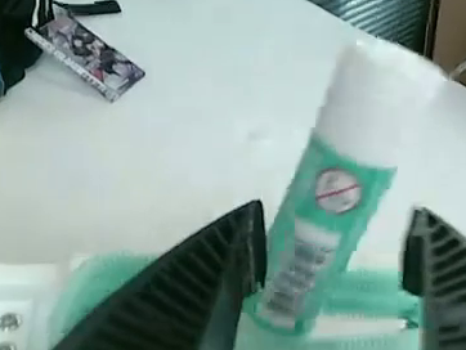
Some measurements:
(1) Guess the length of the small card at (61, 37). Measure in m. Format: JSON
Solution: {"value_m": 0.097}
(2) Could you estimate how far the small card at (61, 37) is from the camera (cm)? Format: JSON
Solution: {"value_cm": 53.8}
